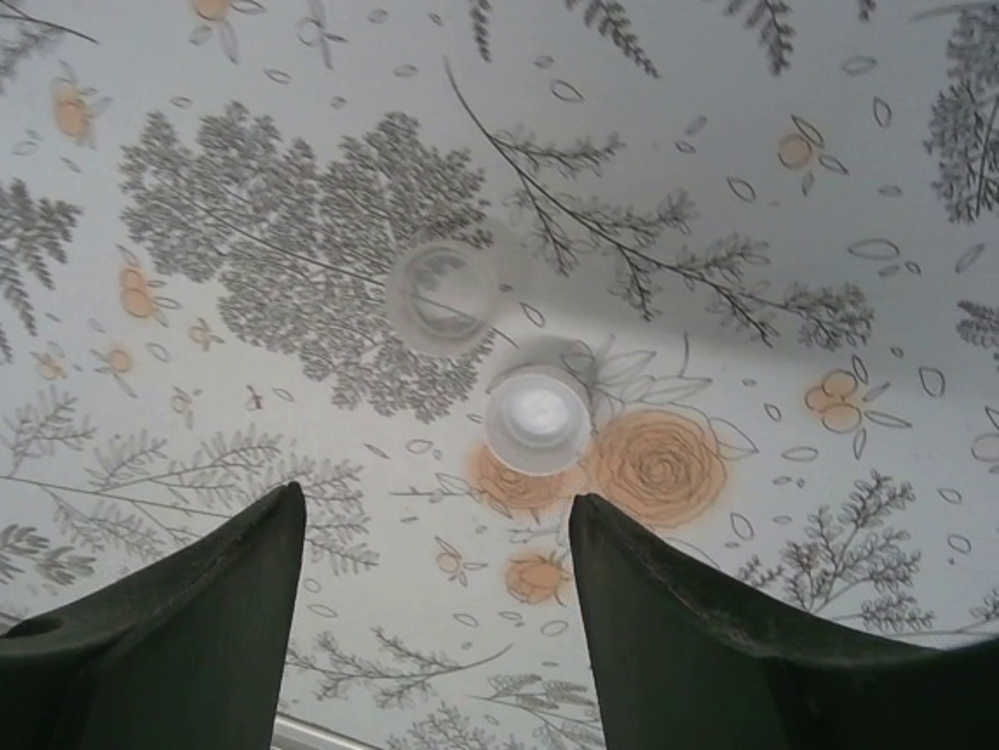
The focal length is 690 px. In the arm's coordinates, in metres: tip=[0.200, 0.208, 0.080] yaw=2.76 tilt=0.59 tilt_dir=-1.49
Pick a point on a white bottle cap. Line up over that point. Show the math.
White bottle cap: pixel (536, 421)
Spot straight below the gripper: (498, 411)
Offset right in the image: about 0.012 m
Offset up in the image: about -0.002 m
Image right, in the arm's axes = (cos(yaw), sin(yaw)) = (cos(2.76), sin(2.76)) = (-0.928, 0.372)
Image up, in the arm's axes = (-sin(yaw), cos(yaw)) = (-0.372, -0.928)
Move = offset right * image right + offset up * image up = 0.012 * (-0.928, 0.372) + (-0.002) * (-0.372, -0.928) = (-0.010, 0.006) m
New position = tip + move = (0.200, 0.208) + (-0.010, 0.006) = (0.190, 0.214) m
Distance to move = sqrt((-0.010)^2 + 0.006^2) = 0.012 m
Lined up before moving (within 0.02 m)? 0.012 < 0.02, so yes
